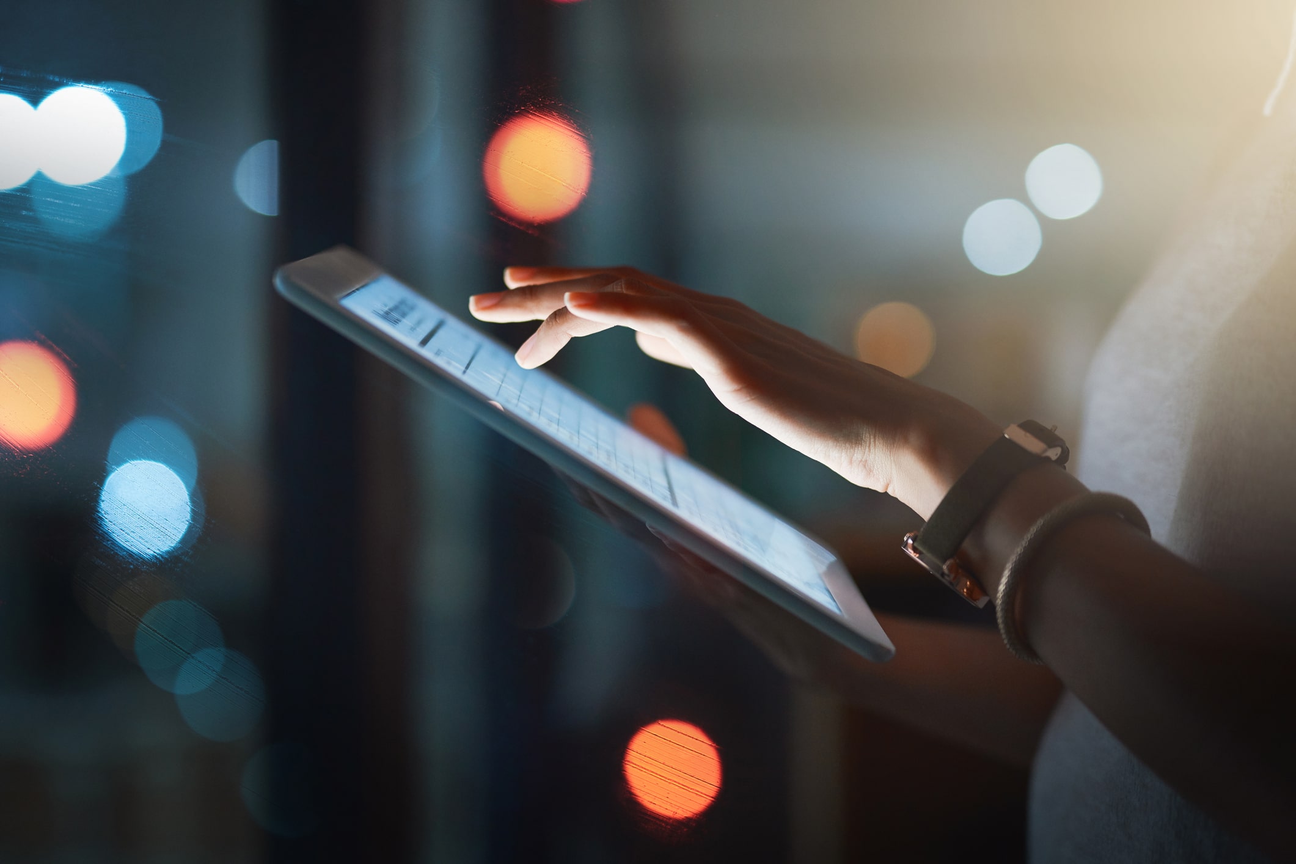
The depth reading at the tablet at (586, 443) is 24.5 cm.
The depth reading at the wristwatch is 24.9 cm.
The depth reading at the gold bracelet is 23.0 cm.
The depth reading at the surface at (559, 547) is 33.0 cm.
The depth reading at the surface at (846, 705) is 35.0 cm.
